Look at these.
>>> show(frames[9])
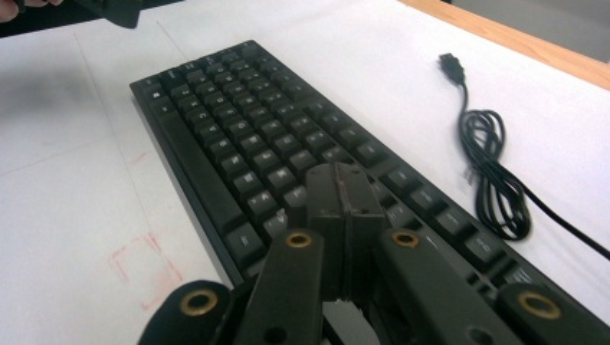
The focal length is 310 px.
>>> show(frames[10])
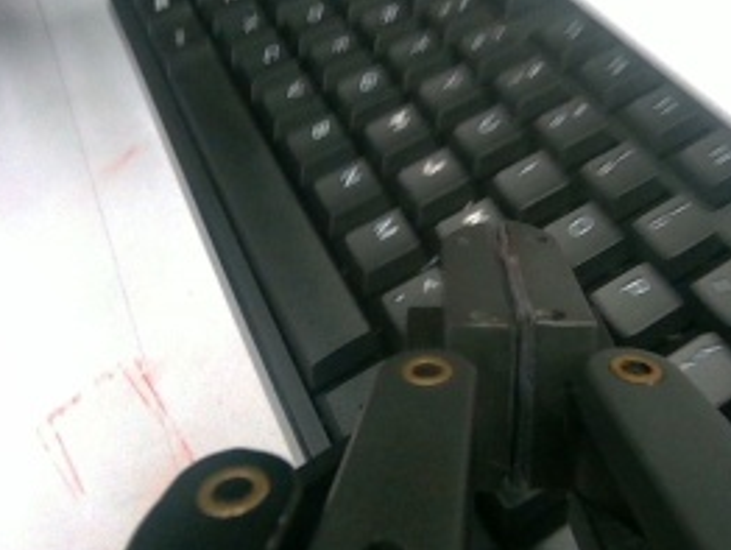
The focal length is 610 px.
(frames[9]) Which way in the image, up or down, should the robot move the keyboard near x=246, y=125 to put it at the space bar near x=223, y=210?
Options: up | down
down
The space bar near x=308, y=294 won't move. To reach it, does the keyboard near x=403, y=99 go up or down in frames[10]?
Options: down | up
down
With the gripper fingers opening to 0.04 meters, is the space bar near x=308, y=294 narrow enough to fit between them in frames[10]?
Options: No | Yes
Yes
